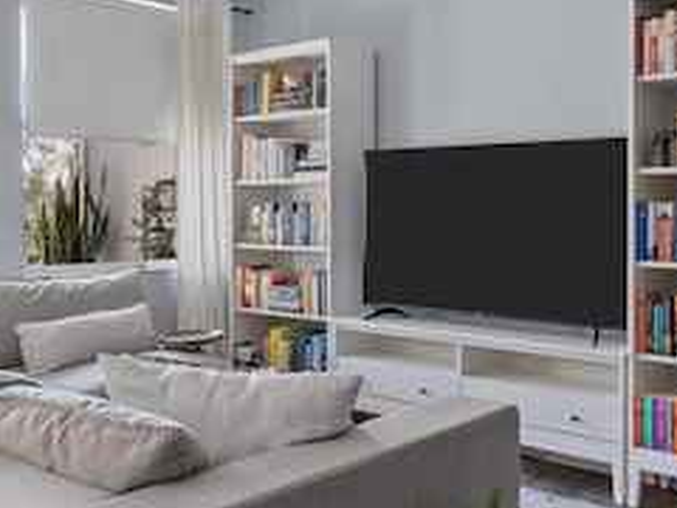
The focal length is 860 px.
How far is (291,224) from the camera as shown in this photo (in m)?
4.75

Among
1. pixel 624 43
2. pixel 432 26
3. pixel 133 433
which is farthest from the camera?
pixel 432 26

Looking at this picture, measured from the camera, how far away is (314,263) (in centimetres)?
498

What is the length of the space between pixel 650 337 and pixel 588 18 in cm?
147

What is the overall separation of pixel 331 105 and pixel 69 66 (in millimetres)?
1341

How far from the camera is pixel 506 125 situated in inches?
162

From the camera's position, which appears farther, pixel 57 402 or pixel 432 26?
pixel 432 26

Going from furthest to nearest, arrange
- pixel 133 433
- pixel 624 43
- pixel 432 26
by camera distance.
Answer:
pixel 432 26 > pixel 624 43 > pixel 133 433

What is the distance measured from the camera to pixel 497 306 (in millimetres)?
3933

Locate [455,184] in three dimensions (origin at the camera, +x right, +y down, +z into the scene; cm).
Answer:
(56, -33, 411)

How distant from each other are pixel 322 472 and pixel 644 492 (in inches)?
100

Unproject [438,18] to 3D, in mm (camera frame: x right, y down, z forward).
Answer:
(515, -1210, 4380)

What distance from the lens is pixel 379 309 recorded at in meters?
4.53

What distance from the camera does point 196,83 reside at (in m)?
4.83

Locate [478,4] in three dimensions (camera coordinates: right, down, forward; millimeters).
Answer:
(692, -1237, 4218)

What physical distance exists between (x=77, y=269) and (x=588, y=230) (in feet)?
8.41

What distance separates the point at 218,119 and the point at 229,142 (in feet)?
0.49

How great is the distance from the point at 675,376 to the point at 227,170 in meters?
2.61

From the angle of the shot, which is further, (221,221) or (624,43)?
(221,221)

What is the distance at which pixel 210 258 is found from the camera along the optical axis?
191 inches

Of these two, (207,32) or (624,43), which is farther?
(207,32)

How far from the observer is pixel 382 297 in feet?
14.6

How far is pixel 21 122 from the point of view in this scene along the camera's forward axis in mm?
4166
